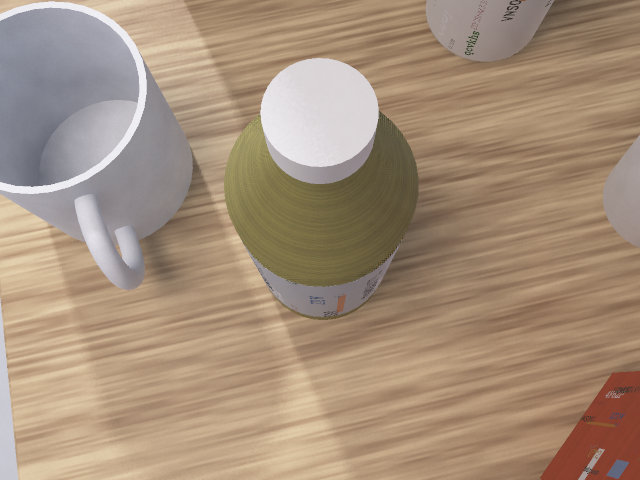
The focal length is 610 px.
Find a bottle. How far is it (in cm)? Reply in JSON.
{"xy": [322, 212], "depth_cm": 17.7}
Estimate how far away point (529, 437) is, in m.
0.303
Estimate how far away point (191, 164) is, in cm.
33.6
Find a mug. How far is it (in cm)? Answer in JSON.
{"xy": [79, 124], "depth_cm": 34.2}
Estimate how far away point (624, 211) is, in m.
0.307
